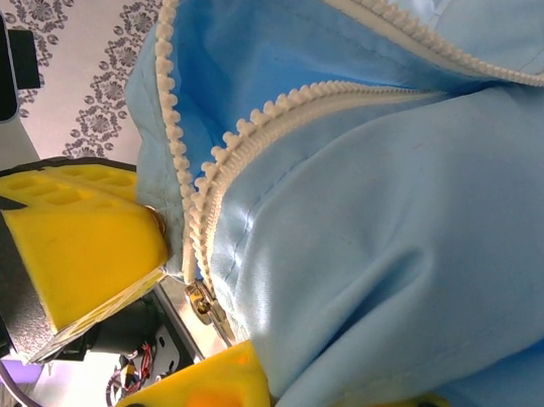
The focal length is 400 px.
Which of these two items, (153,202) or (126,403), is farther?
(153,202)

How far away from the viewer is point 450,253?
0.232 feet

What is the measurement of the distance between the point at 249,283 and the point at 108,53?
660 mm

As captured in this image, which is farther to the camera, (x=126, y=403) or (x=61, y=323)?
(x=61, y=323)

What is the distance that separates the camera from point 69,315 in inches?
3.96

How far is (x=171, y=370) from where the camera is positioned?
401mm

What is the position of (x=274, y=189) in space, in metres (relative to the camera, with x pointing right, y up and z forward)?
(0.000, 0.003, 0.083)

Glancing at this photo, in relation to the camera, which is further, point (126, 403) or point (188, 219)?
point (188, 219)

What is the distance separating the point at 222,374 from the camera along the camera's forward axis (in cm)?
7.3

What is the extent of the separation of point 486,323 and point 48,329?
10.4cm

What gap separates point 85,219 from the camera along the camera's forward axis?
0.10m

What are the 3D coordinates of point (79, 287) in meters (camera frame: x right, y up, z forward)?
(-0.049, -0.022, 0.100)

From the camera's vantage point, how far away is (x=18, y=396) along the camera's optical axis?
338mm

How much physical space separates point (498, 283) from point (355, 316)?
0.03m

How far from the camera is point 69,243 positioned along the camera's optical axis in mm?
99

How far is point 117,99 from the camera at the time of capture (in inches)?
26.01

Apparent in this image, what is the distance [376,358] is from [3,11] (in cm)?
68.6
